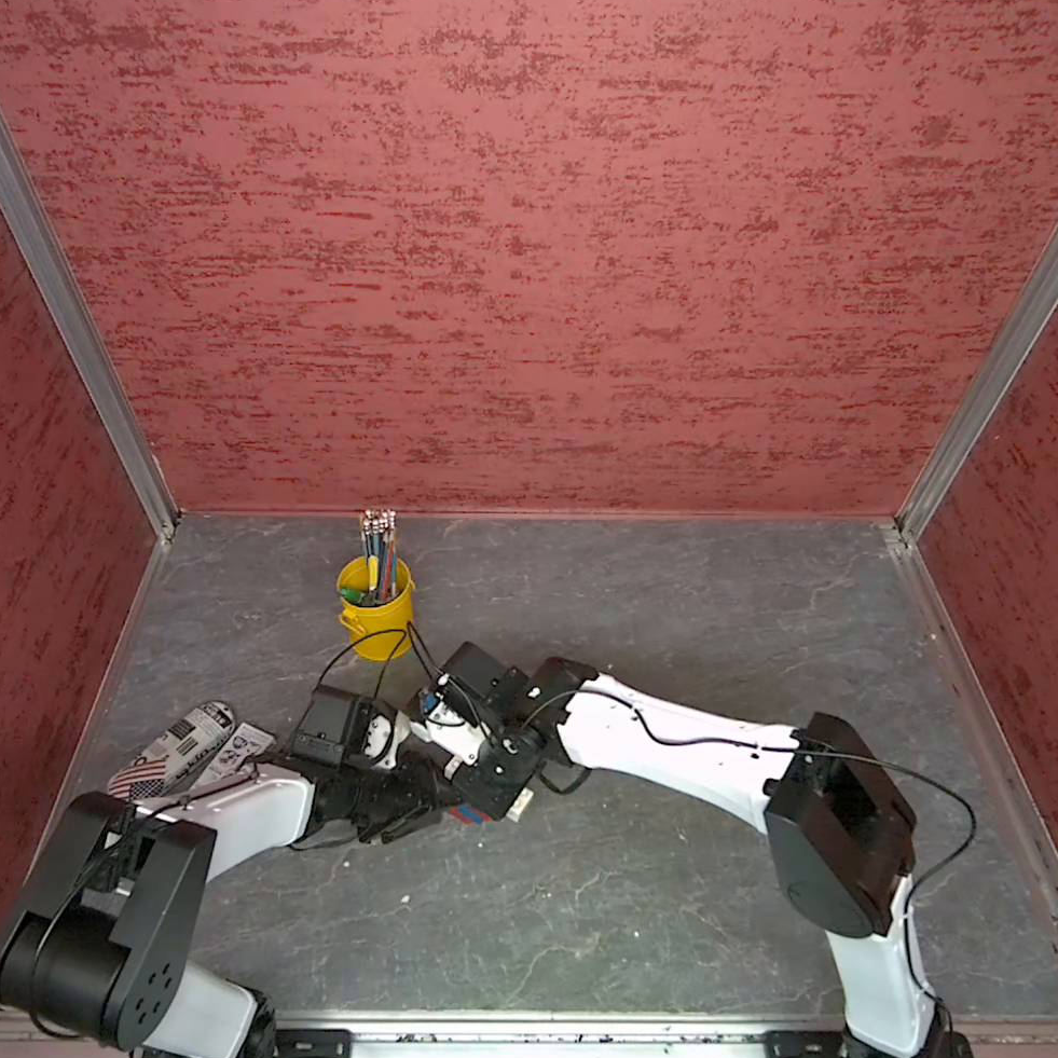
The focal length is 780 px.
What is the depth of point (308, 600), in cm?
113.6
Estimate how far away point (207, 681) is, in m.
1.04
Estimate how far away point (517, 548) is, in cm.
120.4
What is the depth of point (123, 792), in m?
0.91
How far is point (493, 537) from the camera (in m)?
1.22
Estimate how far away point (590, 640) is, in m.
1.09
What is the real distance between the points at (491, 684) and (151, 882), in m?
0.33
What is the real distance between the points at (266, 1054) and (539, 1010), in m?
0.27
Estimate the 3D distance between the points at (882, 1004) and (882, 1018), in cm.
2.4
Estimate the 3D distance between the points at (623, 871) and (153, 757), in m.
0.57
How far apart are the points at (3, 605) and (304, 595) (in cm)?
37.8
